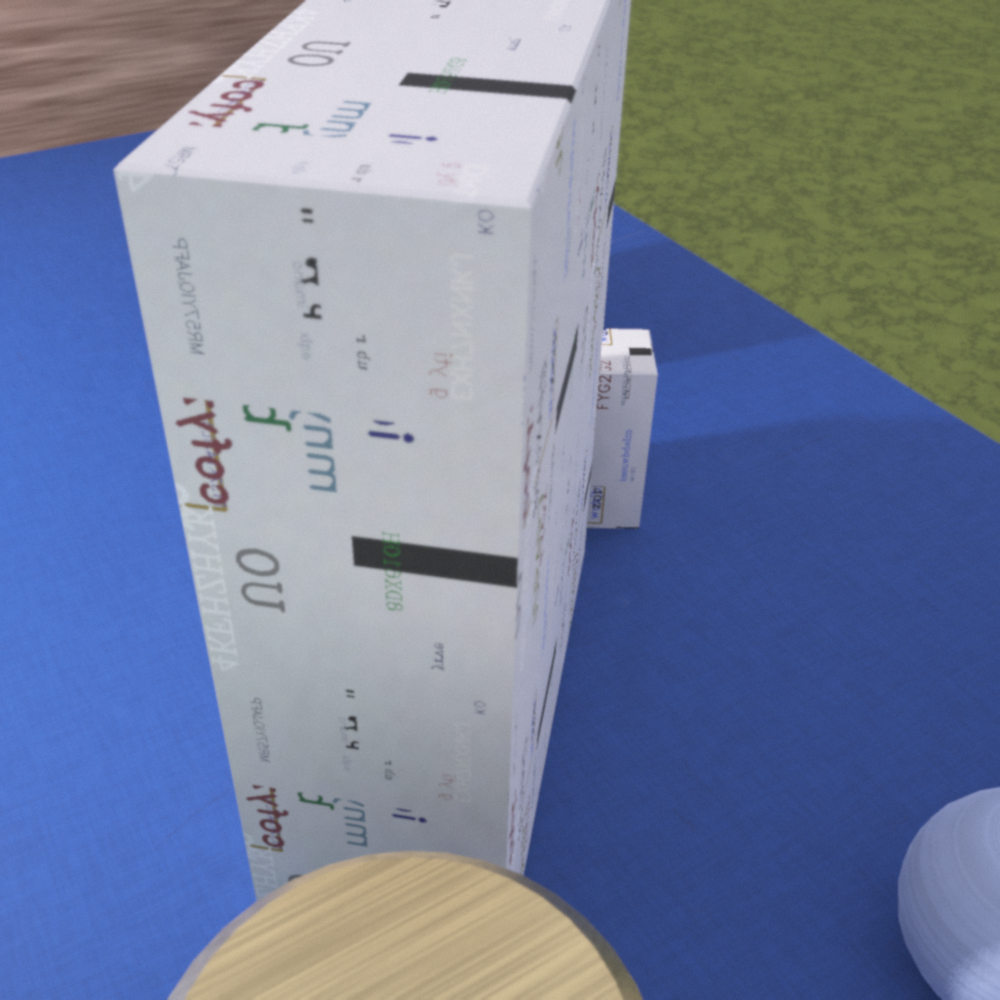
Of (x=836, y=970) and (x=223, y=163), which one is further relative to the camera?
(x=836, y=970)

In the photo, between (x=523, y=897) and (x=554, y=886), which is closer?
(x=523, y=897)

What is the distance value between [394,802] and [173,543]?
7.89 inches

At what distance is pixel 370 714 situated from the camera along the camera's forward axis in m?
0.228

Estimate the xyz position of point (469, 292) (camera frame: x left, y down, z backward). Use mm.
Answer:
(4, -30, -166)

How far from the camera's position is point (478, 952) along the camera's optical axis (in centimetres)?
17.2

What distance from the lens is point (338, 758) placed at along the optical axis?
0.238 m

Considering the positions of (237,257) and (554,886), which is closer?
(237,257)

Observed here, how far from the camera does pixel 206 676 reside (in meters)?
0.363

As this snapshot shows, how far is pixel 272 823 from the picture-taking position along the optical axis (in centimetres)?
25.7

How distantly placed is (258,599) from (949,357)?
6.239ft

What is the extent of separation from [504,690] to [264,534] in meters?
0.053

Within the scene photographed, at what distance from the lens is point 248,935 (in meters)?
0.174

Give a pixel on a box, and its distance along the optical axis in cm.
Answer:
(385,404), 18.1 cm

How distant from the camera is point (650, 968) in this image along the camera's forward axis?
28.9 centimetres

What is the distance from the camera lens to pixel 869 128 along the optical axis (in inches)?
108.46

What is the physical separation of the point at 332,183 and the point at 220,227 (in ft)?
0.062

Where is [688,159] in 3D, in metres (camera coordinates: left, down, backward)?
(-0.422, -0.763, -2.581)
